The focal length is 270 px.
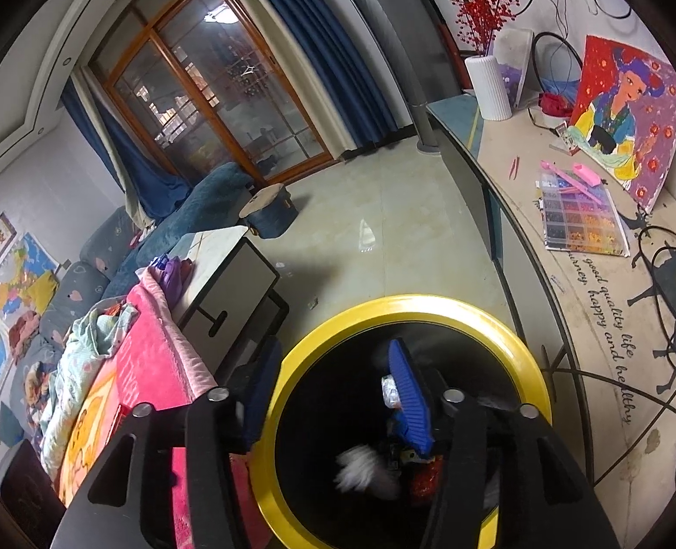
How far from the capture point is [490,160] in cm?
47.4

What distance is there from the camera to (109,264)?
82.03 inches

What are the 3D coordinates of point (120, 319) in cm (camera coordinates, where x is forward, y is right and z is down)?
(48.0, -52.4, 10.7)

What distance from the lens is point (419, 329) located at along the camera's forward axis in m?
0.260

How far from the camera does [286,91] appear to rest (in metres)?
1.803

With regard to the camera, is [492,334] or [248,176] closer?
[492,334]

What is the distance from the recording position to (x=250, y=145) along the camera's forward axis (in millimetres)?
2231

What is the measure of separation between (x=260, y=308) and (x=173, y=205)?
1.709 meters

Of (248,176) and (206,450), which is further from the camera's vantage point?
(248,176)

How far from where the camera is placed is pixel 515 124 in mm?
523

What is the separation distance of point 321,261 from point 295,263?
0.164 metres

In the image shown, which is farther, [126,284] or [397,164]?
[126,284]

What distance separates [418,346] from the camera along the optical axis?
27.6cm

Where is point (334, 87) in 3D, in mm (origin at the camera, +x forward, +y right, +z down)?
(1453, -23, -1239)

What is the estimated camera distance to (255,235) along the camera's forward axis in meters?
1.772

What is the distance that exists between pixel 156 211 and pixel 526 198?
2.707 m

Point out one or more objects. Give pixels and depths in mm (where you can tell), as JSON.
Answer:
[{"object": "bead box", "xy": [581, 222]}, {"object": "painting", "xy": [625, 105]}, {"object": "desk", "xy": [533, 235], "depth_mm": 314}]

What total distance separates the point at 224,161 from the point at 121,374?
8.012 feet
